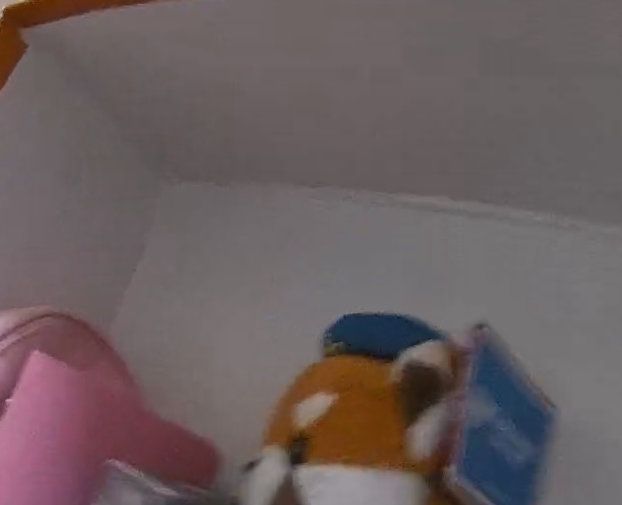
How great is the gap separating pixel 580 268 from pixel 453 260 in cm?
4.1

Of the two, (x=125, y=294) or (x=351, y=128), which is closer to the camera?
(x=351, y=128)

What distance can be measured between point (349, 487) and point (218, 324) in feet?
0.380

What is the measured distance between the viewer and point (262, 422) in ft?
0.760

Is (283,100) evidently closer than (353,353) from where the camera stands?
No

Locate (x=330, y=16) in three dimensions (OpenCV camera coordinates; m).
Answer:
(0.004, -0.059, 0.177)

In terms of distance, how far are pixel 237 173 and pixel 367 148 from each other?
6.7cm

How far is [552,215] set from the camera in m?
0.222

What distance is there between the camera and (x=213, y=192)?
0.289 metres

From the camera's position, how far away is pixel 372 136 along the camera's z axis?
8.75 inches

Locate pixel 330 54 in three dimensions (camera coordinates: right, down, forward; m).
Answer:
(0.005, -0.053, 0.192)

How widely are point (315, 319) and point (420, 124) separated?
0.075 meters

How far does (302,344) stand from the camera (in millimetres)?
240

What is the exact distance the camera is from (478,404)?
6.29 inches

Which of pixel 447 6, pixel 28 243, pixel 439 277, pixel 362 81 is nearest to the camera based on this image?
pixel 447 6

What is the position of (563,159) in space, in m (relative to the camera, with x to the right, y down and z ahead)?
(0.068, -0.028, 0.194)

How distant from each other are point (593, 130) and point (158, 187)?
0.605 feet

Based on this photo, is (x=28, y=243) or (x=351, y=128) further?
(x=28, y=243)

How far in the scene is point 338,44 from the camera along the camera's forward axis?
186 mm

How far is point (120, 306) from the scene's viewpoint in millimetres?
289

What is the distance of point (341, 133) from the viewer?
0.745 feet

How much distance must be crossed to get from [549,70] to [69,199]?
18.7 centimetres

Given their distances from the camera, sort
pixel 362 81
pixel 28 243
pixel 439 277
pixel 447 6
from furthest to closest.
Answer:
pixel 28 243 > pixel 439 277 > pixel 362 81 > pixel 447 6
